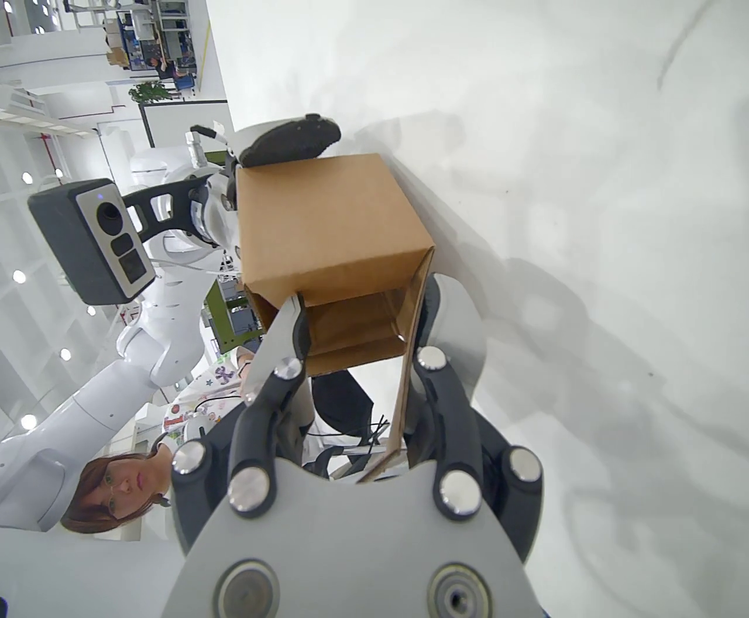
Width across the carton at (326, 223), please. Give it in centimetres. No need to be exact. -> Approx. 8 centimetres
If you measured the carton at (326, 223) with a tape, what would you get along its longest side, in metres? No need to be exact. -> Approx. 0.12 metres
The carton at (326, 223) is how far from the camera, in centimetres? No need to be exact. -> Approx. 12 centimetres
